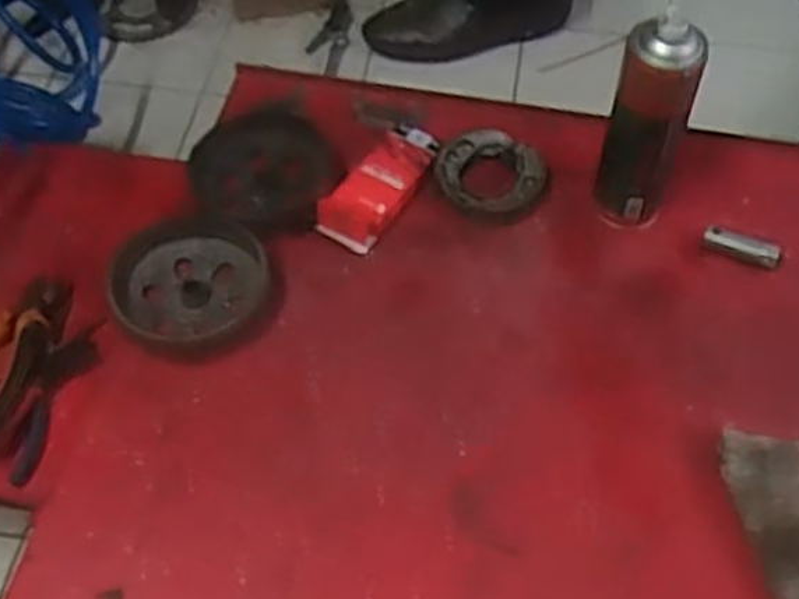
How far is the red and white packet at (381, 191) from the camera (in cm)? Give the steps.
Opposite edges: (420, 129), (334, 241)
Real size ~ 13.2 cm
Size in pixels = sqrt((420 - 334)**2 + (241 - 129)**2) = 141 px
Focal length ~ 1000 px
Distance from the camera = focal length * real size / size in pixels = 1000 * 13.2 / 141 = 93.6 cm
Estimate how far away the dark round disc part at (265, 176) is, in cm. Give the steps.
Opposite edges: (187, 169), (344, 170)
Real size ~ 14.7 cm
Size in pixels = sqrt((344 - 187)**2 + (170 - 169)**2) = 157 px
Distance from the camera = focal length * real size / size in pixels = 1000 * 14.7 / 157 = 93.6 cm
